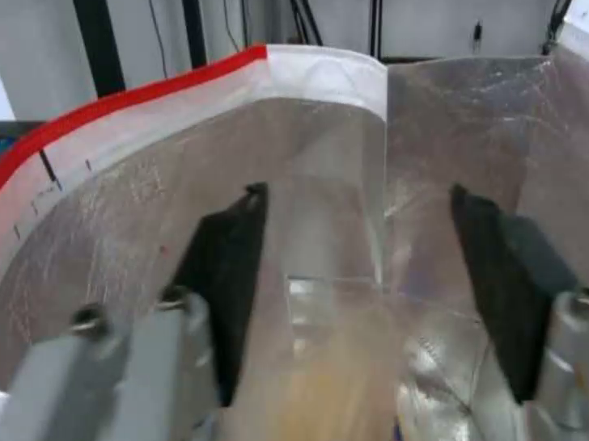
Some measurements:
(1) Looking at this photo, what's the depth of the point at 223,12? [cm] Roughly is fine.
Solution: 172 cm
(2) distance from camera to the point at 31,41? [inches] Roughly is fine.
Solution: 29 in
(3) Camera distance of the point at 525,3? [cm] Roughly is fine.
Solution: 255 cm
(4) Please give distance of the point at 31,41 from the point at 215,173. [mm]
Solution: 640 mm
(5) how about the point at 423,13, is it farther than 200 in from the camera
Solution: nope
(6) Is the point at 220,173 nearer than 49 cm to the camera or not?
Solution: yep
